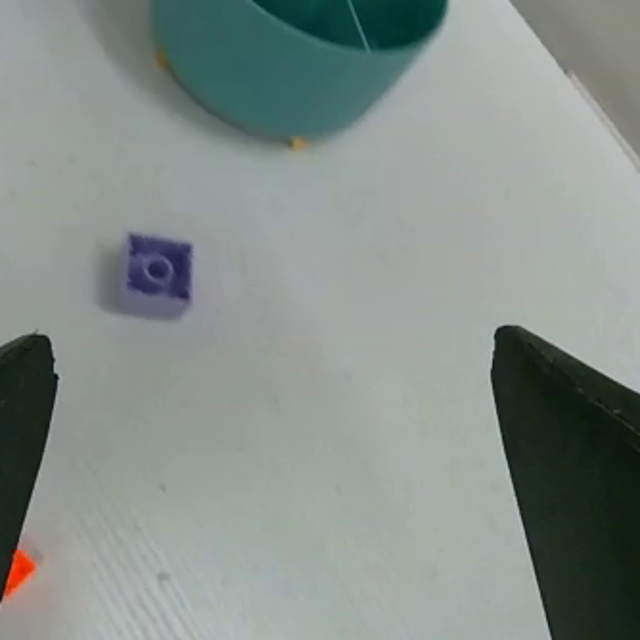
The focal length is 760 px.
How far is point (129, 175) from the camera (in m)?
0.382
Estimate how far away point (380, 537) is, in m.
0.349
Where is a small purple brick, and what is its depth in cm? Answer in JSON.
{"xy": [156, 267], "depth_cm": 34.7}
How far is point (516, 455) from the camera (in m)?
0.133
